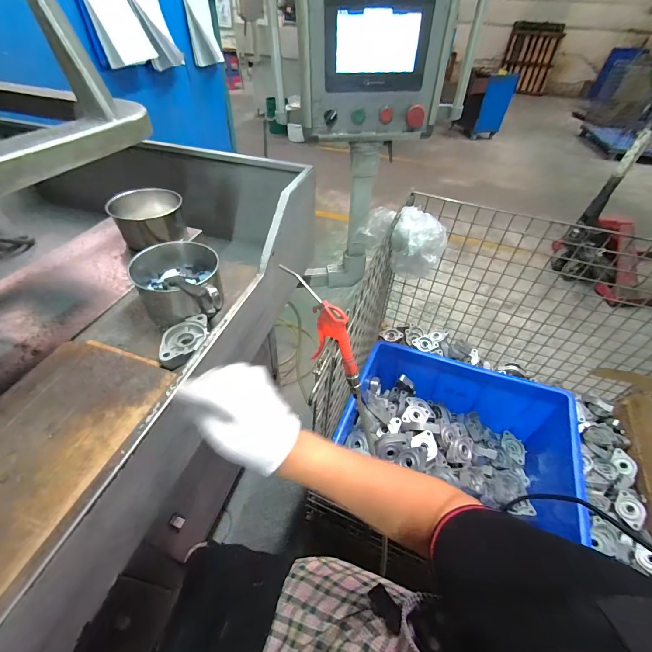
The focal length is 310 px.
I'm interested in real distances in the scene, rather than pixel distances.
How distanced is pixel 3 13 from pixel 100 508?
0.770m

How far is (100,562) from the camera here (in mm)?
349

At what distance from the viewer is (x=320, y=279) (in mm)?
1008

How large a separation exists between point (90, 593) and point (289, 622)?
0.262 m

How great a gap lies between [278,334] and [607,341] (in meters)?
1.327

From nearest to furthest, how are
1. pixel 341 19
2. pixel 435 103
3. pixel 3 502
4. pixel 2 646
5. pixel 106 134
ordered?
pixel 2 646, pixel 3 502, pixel 106 134, pixel 341 19, pixel 435 103

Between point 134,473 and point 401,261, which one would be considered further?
point 401,261

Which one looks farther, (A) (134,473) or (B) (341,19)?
(B) (341,19)

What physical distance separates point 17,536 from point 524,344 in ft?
4.709

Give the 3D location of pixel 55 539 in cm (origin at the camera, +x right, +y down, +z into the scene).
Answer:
(-25.5, 20.1, 29.4)

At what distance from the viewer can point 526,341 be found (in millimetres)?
1218

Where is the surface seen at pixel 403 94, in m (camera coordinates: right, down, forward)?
(0.160, -0.482, 0.649)

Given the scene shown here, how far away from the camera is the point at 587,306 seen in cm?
101.5

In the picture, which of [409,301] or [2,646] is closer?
[2,646]

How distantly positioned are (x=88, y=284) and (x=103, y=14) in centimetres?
144.7

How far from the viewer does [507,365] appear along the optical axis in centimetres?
127.6

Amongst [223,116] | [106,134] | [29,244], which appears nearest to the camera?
[106,134]

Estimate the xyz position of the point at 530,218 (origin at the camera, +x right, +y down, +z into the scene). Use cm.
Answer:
(57.7, -30.4, 88.1)

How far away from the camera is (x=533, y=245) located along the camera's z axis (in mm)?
936

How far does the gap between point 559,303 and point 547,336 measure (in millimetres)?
193

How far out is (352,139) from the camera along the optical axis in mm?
697

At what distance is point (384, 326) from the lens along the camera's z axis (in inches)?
56.14

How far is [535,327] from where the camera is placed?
1159 mm
